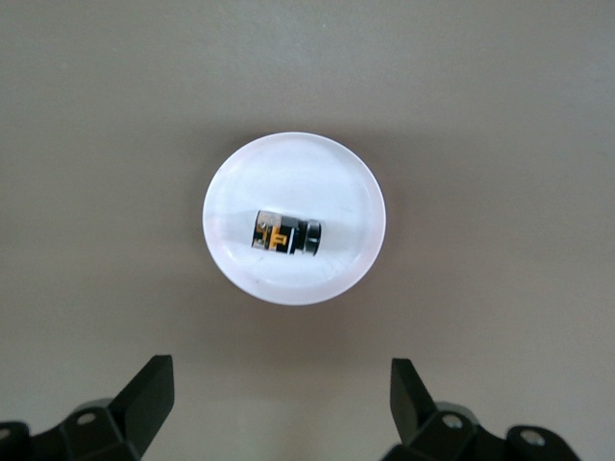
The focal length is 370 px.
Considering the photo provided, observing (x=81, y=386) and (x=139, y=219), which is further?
(x=81, y=386)

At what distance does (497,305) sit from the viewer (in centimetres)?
43.2

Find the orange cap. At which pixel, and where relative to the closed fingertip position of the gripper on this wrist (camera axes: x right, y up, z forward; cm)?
[284, 235], offset (-1.3, 5.6, 19.9)

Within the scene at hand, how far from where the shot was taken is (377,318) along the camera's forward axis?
43.7cm

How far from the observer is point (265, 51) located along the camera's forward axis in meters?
0.338

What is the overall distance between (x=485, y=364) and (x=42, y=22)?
590mm

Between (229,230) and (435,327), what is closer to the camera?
(229,230)

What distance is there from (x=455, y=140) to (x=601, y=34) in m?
0.153

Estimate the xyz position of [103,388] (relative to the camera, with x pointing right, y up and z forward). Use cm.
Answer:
(-26.2, -19.9, 46.8)

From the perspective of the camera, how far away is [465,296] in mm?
427

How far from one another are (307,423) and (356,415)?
6.6 cm

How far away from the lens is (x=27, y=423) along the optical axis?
0.484 meters

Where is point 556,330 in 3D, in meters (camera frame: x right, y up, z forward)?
(0.298, -0.119, 0.444)

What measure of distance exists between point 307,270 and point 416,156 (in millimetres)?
167

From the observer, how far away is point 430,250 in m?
0.408

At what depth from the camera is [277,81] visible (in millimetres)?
347

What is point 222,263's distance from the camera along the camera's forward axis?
0.394m

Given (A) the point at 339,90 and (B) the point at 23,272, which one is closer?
(A) the point at 339,90
